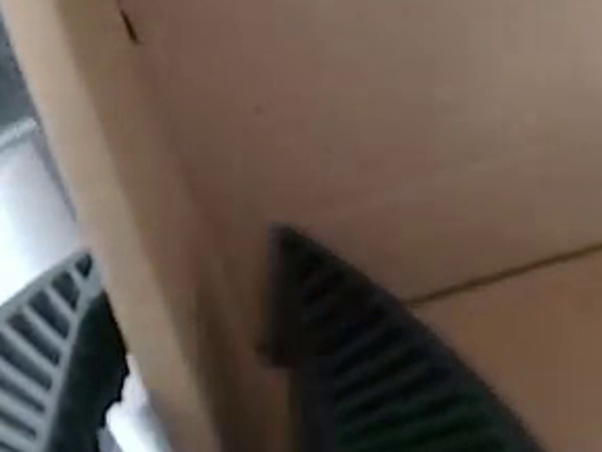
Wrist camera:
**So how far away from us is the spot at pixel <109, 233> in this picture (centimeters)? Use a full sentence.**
From where the picture was taken, the spot at pixel <109, 233> is about 10.2cm away.

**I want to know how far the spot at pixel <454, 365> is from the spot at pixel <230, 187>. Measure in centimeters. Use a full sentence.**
distance from the spot at pixel <454, 365> to the spot at pixel <230, 187> is roughly 5.0cm

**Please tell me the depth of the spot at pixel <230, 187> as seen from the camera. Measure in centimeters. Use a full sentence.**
The distance between the camera and the spot at pixel <230, 187> comes out to 14.3cm.

